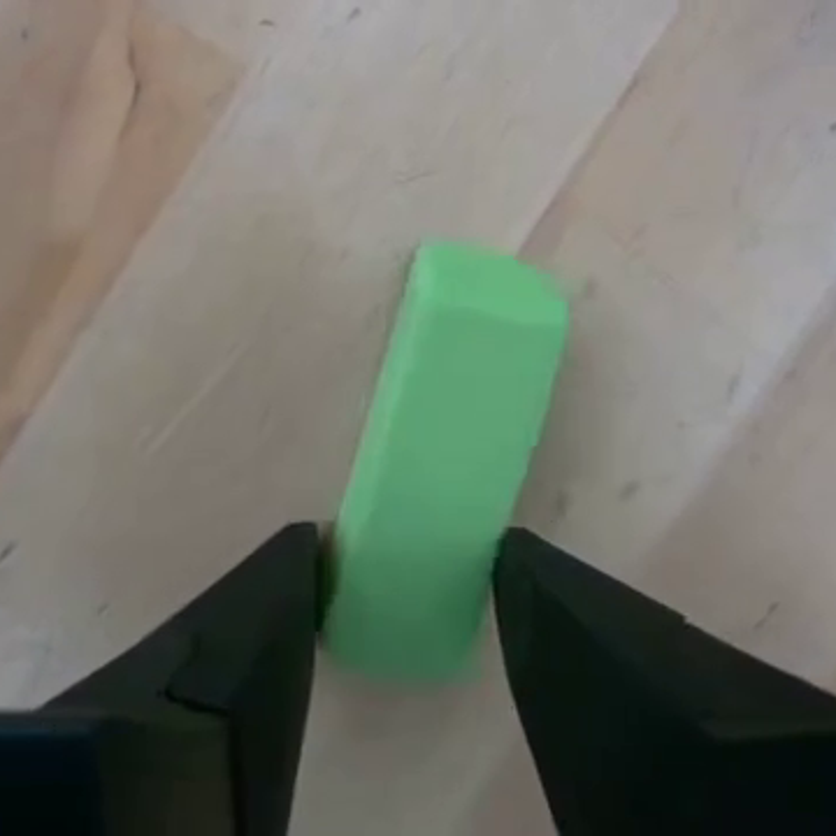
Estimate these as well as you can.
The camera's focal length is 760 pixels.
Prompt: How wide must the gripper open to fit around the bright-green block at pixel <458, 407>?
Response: approximately 2 centimetres

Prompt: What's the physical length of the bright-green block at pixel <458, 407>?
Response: approximately 6 centimetres

